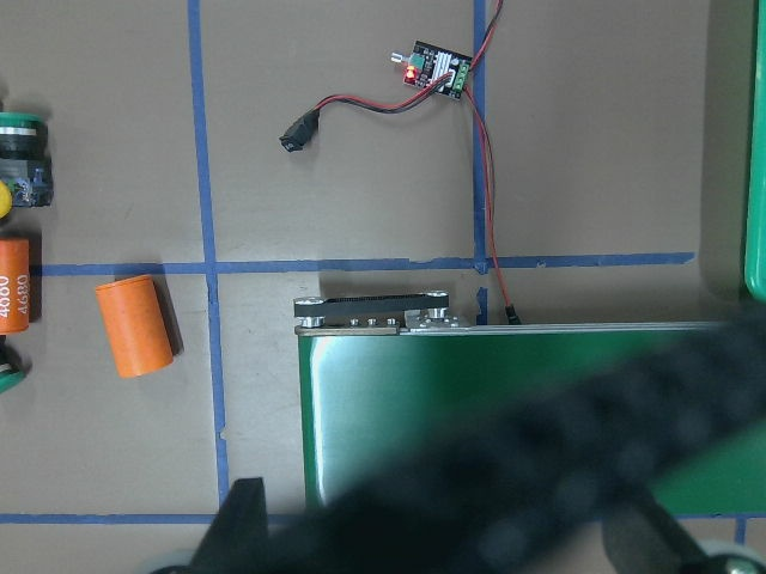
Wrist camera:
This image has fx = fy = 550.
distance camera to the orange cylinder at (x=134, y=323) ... 46.8 centimetres.
